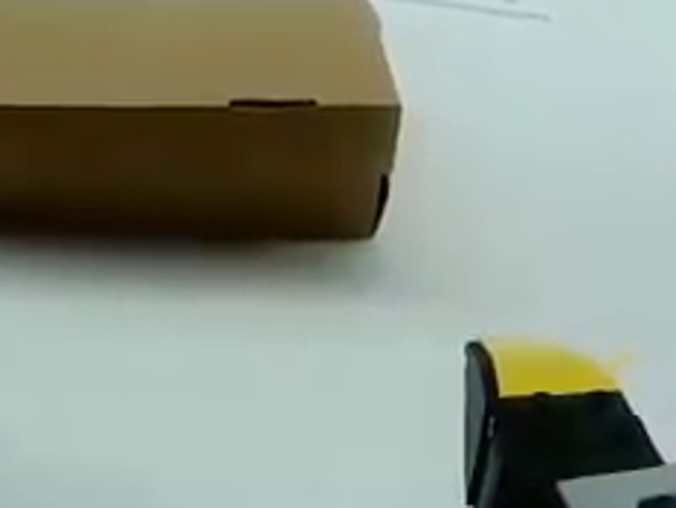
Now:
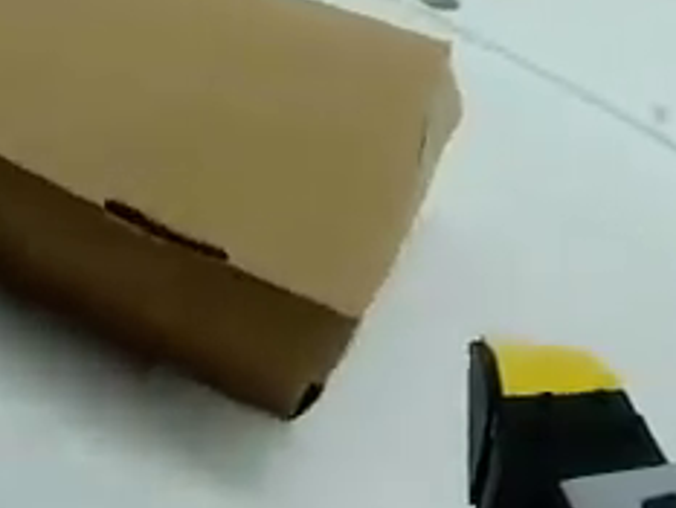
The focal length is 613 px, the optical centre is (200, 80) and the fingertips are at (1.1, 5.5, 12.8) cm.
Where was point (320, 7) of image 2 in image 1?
out of view
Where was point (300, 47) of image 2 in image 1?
[275, 4]
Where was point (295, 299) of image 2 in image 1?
[368, 110]
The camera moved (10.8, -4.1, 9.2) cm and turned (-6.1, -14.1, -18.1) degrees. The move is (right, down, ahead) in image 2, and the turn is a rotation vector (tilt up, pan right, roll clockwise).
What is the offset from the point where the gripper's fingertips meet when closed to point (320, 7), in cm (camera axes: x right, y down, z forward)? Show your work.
Same point in image 1: out of view, so can't triangulate
Depth ≈ 27.7 cm
Right of the camera = (x − centre x) × depth ÷ focal length = (320 − 200) × 27.7 ÷ 613 = 5.4 cm
Down from the camera = (y − centre y) × depth ÷ focal length = (7 − 80) × 27.7 ÷ 613 = -3.3 cm
Offset = (right, down, depth) − fingertips = (5.4, -3.3, 27.7) − (1.1, 5.5, 12.8) = (4.3, -8.8, 14.9) cm
Is that point where the fingertips would close? no
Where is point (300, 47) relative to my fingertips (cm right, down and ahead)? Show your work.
Same point in image 1: (275, 4)
Lens distortion: small
Corrected for the turn = (275, 4) rotated by (6.1, 14.1, 18.1) degrees = (470, -15)
Shift in x = 470 − 300 = 170 px
Pixels from centre = 470 − 200 = 270 px
Depth = (focal length × move right − pixels from centre × move ahead) ÷ shift = (613 × 10.8 − 270 × 9.2) ÷ 170 = (6620.4 − 2484) ÷ 170 = 4136.4 ÷ 170 = 24.3 cm
Right of the camera = (x − centre x) × depth ÷ focal length = (300 − 200) × 24.3 ÷ 613 = 4.0 cm
Down from the camera = (y − centre y) × depth ÷ focal length = (47 − 80) × 24.3 ÷ 613 = -1.3 cm
Offset = (right, down, depth) − fingertips = (4.0, -1.3, 24.3) − (1.1, 5.5, 12.8) = (2.9, -6.8, 11.5) cm
Is that point where the fingertips would close? no
